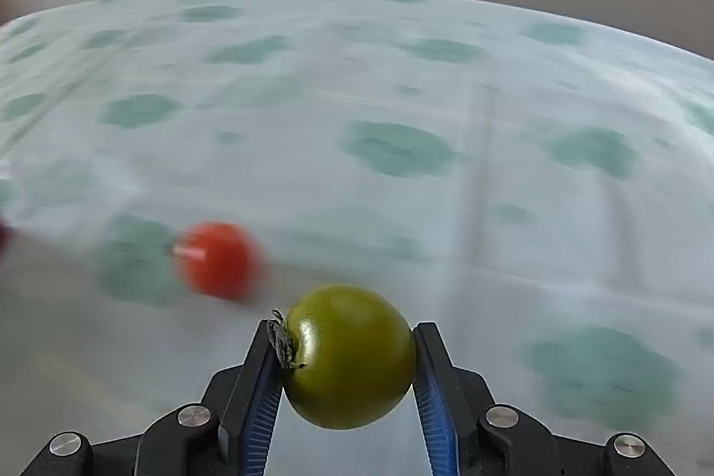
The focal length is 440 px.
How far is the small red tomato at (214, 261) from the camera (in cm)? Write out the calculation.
True size ≈ 2.9 cm
Endpoints: (207, 294), (223, 222)
Size in the image = √((223 − 207)² + (294 − 222)²) = 74 px
Distance from the camera = focal length × true size ÷ size in the image = 440 × 2.9 ÷ 74 = 17.2 cm
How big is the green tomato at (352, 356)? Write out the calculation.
True size ≈ 2.9 cm
Endpoints: (294, 356), (415, 357)
Size in the image = √((415 − 294)² + (357 − 356)²) = 121 px
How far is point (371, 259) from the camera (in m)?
0.19
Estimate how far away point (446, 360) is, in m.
0.10
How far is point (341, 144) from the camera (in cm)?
24.0
